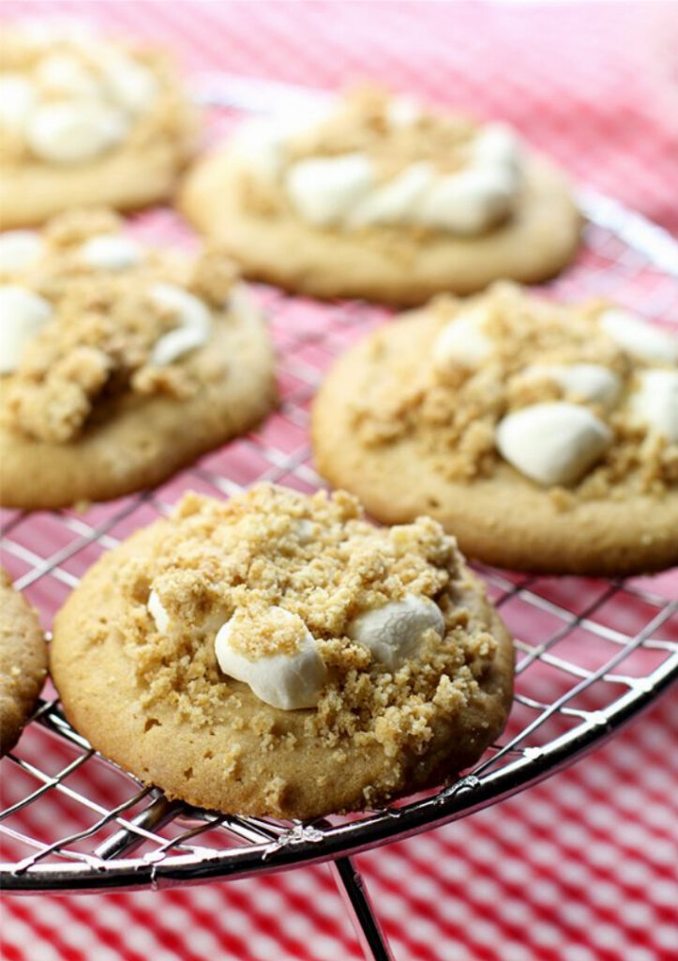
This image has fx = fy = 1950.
What is the depth value of the marshmallow piece @ (552, 441)?
Answer:
356 mm
What does the marshmallow piece @ (552, 441) measure across?
Answer:
21 mm
Between the cookie with marshmallow topping @ (285, 654) and the marshmallow piece @ (552, 441), how far is it?
Answer:
80 mm
